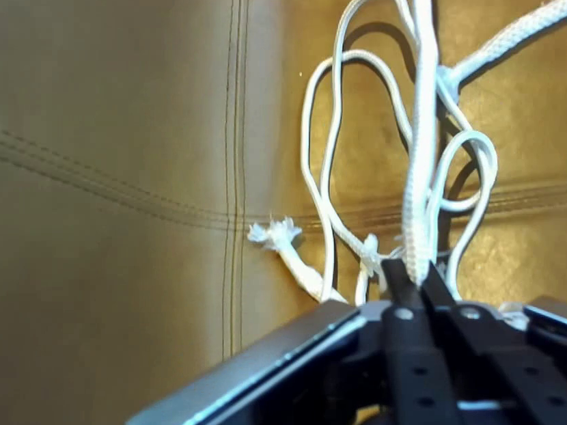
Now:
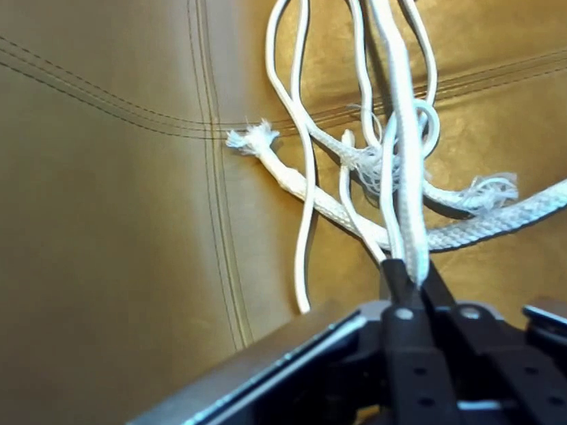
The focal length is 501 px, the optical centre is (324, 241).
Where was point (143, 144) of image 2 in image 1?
[162, 237]
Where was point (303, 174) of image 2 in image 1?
[321, 274]
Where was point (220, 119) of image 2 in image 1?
[246, 210]
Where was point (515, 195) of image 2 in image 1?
hidden
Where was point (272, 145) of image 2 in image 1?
[293, 242]
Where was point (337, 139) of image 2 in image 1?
[360, 240]
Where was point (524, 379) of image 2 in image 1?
on the gripper
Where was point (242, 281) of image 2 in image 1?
hidden
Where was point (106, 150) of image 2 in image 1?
[122, 246]
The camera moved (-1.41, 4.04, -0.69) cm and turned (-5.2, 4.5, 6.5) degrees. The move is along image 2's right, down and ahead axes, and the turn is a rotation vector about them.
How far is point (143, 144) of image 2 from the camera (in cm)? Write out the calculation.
Match in image 1: (162, 237)
Lens distortion: small
Corrected for the turn = (162, 237) rotated by (5.2, -4.5, -6.5) degrees = (115, 212)
Shift in y = 212 - 144 = 68 px
Pixels from centre = 212 - 241 = -29 px
Depth = (focal length × move down - pixels from centre × move ahead) / shift = (501 × 4.04 - (-29) × (-0.69)) / 68 = (2024.04 - 20.01) / 68 = 2004.03 / 68 = 29.5 cm
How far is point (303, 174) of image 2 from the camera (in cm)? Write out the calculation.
Match in image 1: (321, 274)
Lens distortion: small
Corrected for the turn = (321, 274) rotated by (5.2, -4.5, -6.5) degrees = (283, 231)
Shift in y = 231 - 174 = 57 px
Pixels from centre = 231 - 241 = -10 px
Depth = (focal length × move down - pixels from centre × move ahead) / shift = (501 × 4.04 - (-10) × (-0.69)) / 57 = (2024.04 - 6.9) / 57 = 2017.14 / 57 = 35.4 cm
